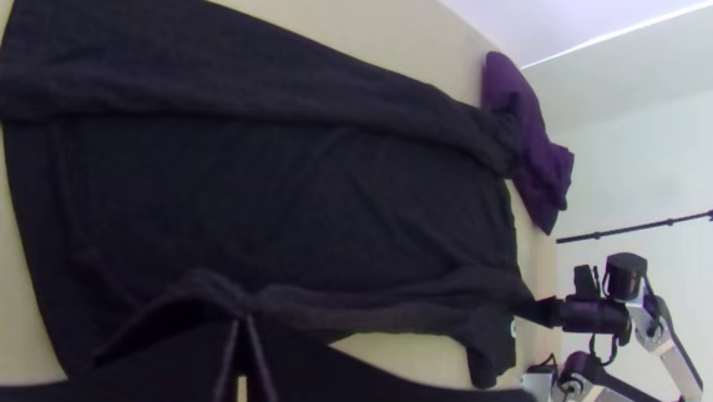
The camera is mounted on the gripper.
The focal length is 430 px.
In the actual world, the long strip @ [234, 56] is how far from point [564, 65]?
a. 51.5 inches b. 103.9 inches
a
Checking: how far is the long strip @ [234, 56] from my camera right now?
a. 12.8 inches b. 25.8 inches c. 52.0 inches
a
Between point [136, 114] and point [387, 284], how far is it?
a. 5.4 inches b. 11.1 inches
b
For the log: distance between point [244, 126] and point [268, 212]?
a. 2.7 inches b. 6.0 inches
a
Could you tell me how far apart point [325, 41] and point [74, 161] really are?
a. 17.9 inches b. 4.8 inches c. 7.4 inches d. 11.5 inches
d
